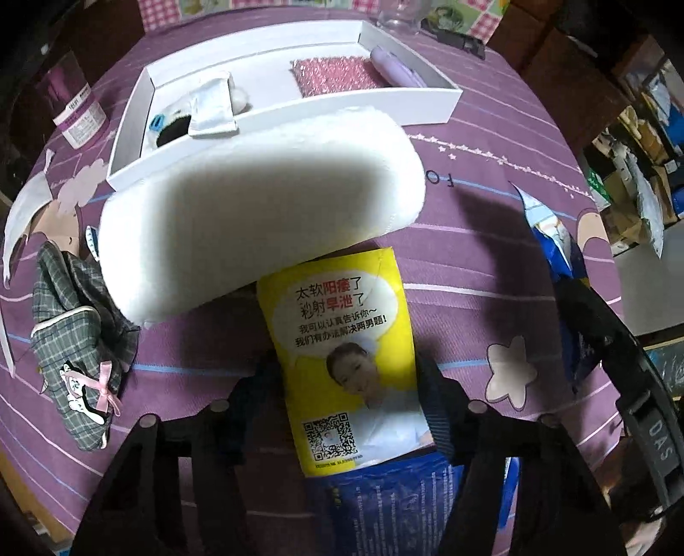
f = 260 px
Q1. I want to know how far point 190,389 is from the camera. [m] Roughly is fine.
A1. 0.12 m

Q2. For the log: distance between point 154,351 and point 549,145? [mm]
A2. 451 mm

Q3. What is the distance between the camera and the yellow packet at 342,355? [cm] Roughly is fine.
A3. 11 cm

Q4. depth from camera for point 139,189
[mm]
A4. 82 mm

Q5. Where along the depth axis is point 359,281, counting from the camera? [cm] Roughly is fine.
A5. 12 cm

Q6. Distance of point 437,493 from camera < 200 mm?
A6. yes

